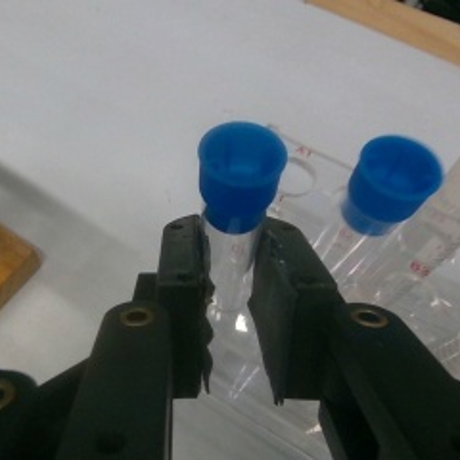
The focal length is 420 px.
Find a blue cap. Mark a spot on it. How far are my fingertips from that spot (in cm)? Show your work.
Where the fingertips would meet: pixel (220, 253), depth ≈ 11.2 cm
Blue cap: pixel (242, 150), depth ≈ 7.1 cm
Forward = object depth - fingertip depth = 7.1 - 11.2 = -4.1 cm
Right of the fingertips ≈ 0.1 cm
Down from the fingertips ≈ -2.0 cm
Straight-line distance = √(forward² + right² + down²) = √((-4.1)² + 0.1² + (-2.0)²) = 4.6 cm
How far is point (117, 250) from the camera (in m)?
0.202
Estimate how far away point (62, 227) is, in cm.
20.7
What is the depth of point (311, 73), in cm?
28.5
